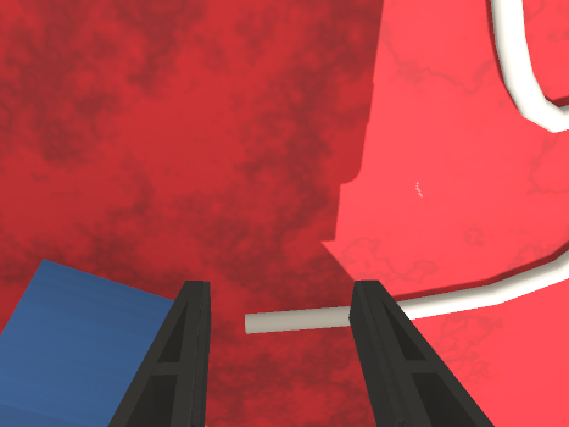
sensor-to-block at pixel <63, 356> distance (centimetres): 11.4
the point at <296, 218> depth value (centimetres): 13.6
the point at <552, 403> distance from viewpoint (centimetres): 18.3
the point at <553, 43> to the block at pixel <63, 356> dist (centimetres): 13.2
